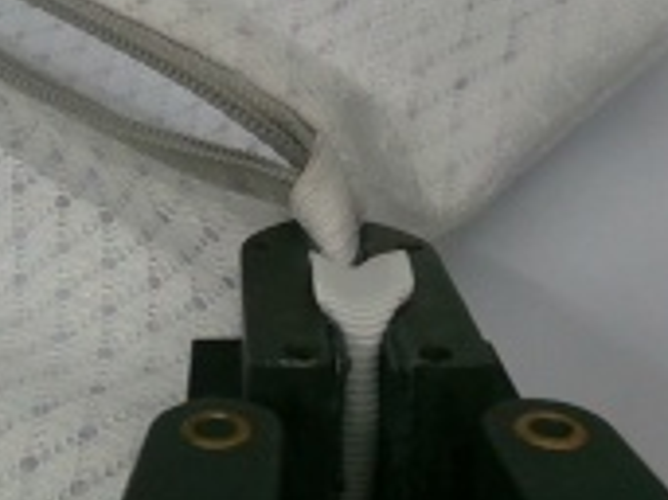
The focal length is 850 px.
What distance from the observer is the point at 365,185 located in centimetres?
10.8

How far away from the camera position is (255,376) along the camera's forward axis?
0.244ft

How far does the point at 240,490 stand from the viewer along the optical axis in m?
0.063

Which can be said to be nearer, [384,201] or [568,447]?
[568,447]

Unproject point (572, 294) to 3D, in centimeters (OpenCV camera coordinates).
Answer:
(3.5, 0.7, 13.0)

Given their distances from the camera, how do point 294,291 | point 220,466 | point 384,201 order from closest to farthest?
1. point 220,466
2. point 294,291
3. point 384,201

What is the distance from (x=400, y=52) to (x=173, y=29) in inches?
1.28

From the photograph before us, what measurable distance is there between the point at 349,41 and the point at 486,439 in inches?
2.90

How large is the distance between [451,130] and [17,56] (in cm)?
6.3

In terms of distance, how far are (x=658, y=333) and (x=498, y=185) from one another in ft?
0.122

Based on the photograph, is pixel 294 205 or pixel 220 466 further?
pixel 294 205

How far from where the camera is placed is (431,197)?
0.107 m

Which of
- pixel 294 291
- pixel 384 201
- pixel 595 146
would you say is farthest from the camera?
pixel 595 146

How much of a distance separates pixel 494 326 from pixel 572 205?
0.082 feet

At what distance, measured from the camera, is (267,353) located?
7.6cm

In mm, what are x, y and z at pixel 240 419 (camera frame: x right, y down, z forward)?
(-8, 14, 70)

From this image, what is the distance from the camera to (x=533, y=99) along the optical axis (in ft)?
0.381

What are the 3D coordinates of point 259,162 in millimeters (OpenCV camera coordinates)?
(-10, -11, 107)

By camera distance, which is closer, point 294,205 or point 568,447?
point 568,447

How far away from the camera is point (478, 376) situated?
7.6 cm

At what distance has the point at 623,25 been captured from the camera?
12.8 cm

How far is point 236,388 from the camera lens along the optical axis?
0.082m
